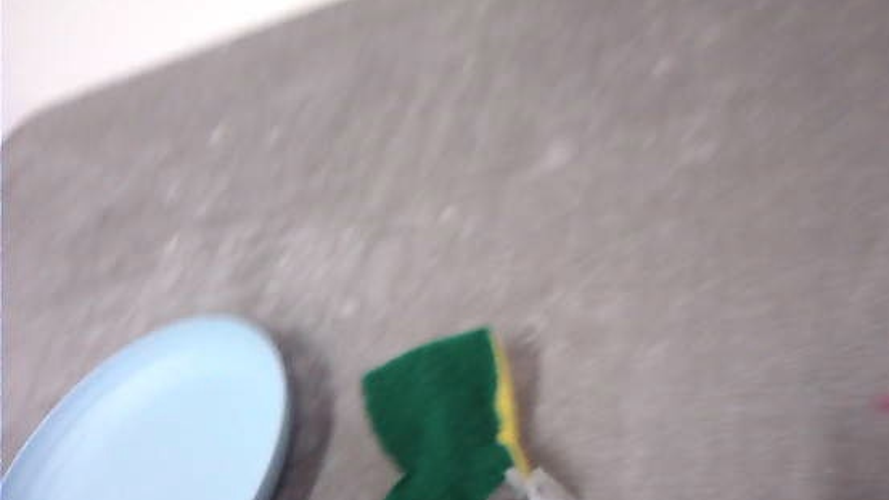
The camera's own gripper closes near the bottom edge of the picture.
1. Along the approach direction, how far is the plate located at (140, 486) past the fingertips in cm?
Around 23.9 cm to go.
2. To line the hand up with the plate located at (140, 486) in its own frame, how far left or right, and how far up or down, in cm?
It's 21.5 cm to the left and 14.4 cm down in the gripper's frame.
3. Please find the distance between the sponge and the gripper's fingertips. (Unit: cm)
Distance is 18.5 cm.
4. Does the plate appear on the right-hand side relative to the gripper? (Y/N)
N
